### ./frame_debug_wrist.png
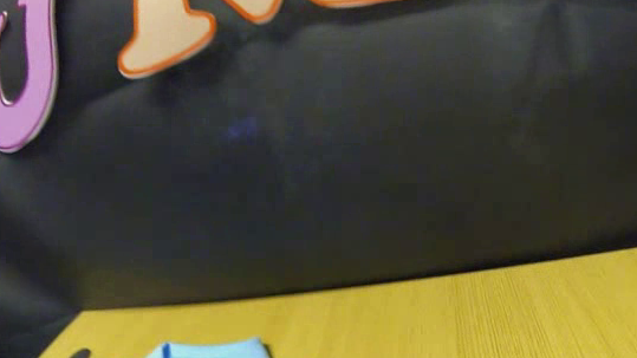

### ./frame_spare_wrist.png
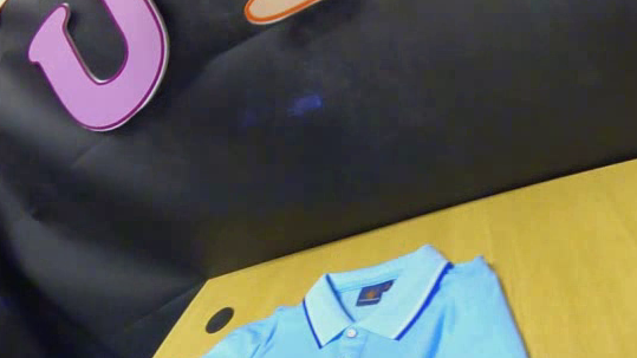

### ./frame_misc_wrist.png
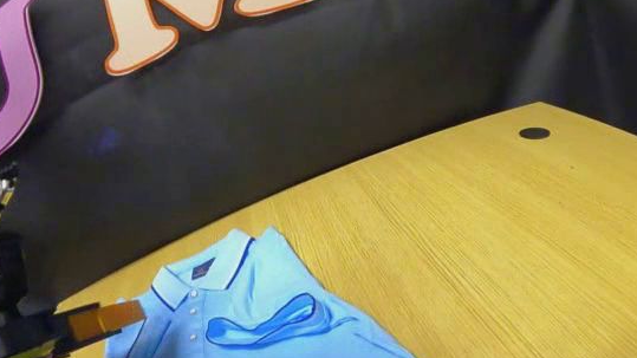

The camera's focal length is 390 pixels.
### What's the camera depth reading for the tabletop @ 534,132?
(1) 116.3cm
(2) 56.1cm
2

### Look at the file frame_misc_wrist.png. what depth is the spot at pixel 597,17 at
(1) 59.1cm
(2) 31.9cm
1

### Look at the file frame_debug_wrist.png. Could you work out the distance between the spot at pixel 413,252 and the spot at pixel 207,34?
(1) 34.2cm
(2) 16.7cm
1

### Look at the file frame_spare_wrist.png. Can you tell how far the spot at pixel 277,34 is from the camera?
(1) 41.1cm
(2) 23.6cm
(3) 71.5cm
1

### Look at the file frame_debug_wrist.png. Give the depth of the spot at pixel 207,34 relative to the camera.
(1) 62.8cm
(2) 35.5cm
2

